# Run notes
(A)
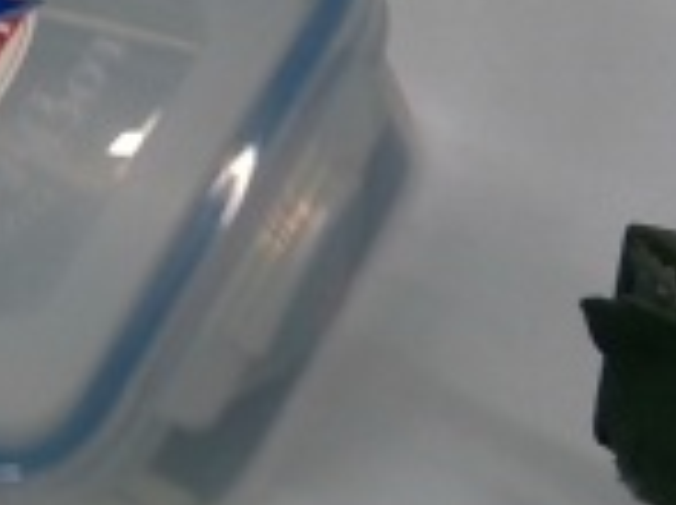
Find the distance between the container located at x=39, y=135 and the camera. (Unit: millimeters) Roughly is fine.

132 mm

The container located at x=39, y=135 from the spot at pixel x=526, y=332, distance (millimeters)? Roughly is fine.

76 mm

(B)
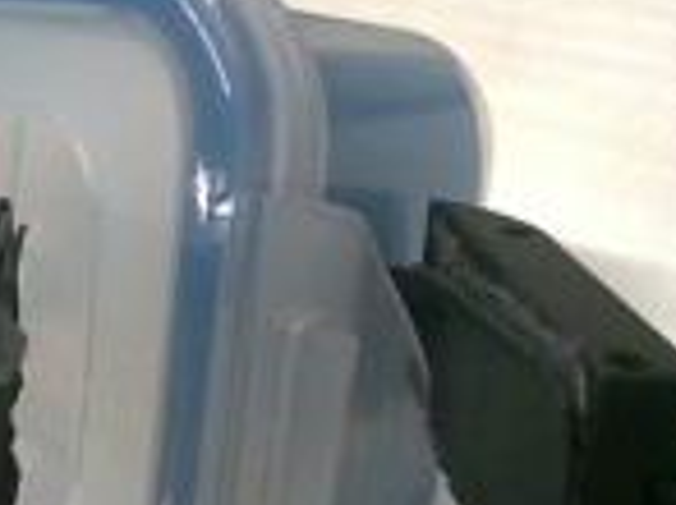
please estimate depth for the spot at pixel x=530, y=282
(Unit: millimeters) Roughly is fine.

85 mm

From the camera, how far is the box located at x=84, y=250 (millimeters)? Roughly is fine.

86 mm

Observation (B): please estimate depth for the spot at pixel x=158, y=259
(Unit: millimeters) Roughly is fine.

79 mm

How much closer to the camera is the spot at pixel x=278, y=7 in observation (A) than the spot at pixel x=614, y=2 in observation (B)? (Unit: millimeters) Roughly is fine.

43 mm

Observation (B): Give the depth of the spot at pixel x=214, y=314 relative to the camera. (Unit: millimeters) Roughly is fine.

76 mm

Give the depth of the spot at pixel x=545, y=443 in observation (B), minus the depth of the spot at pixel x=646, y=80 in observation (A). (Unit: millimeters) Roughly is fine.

-89 mm

